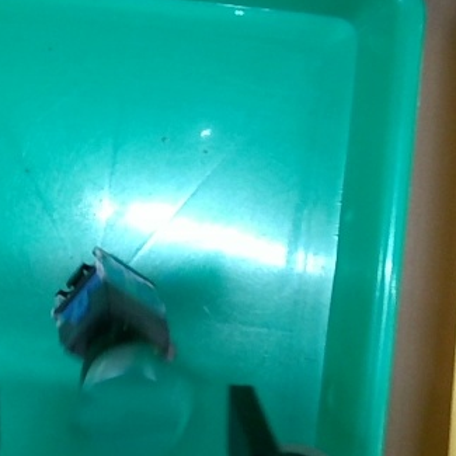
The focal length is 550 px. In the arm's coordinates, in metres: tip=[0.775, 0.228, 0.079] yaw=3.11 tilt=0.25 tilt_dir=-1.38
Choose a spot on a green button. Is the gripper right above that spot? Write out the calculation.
Green button: at (112, 322)
Spot straight below the gripper: (124, 390)
Gap right in the image ≈ -0.005 m
Gap up in the image ≈ 0.024 m
Image right, in the arm's axes = (cos(yaw), sin(yaw)) = (cos(3.11), sin(3.11)) = (-1.000, 0.032)
Image up, in the arm's axes = (-sin(yaw), cos(yaw)) = (-0.032, -1.000)
Move = gap right · image right + gap up · image up = -0.005 · (-1.000, 0.032) + 0.024 · (-0.032, -1.000) = (0.004, -0.024) m
Goal = tip + move = (0.775, 0.228) + (0.004, -0.024) = (0.779, 0.204) m
Length of the move = √(0.004² + (-0.024)²) = 0.024 m
Lined up (within 0.02 m)? 0.024 ≥ 0.02, so no
